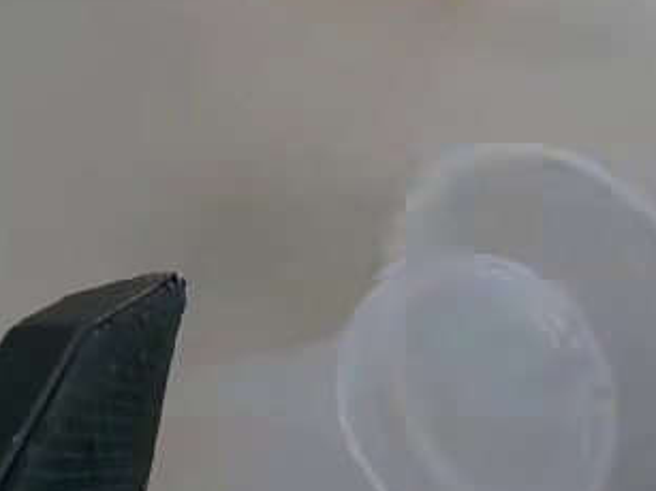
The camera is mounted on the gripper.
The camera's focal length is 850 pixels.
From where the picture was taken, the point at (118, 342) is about 8.3cm away.
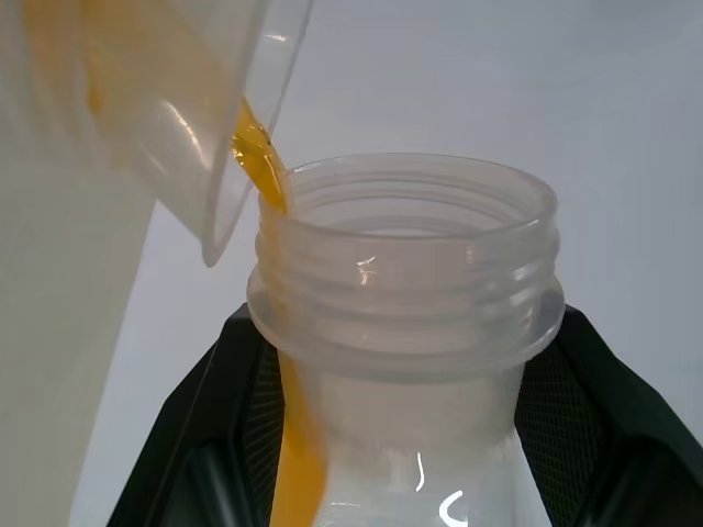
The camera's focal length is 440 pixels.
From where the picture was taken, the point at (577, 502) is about 6.6cm away.
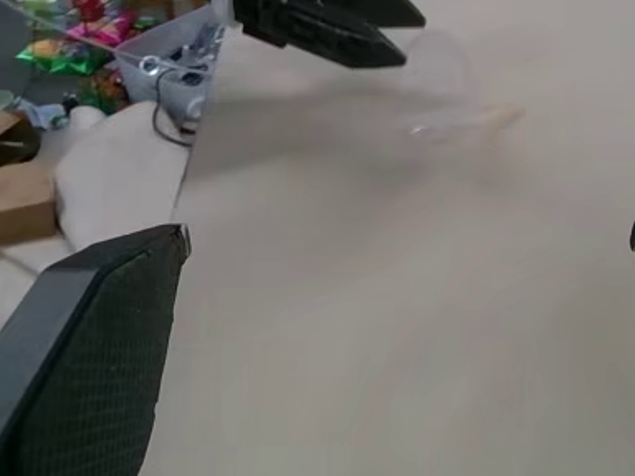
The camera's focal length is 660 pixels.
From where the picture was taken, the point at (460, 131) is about 38.3cm away.
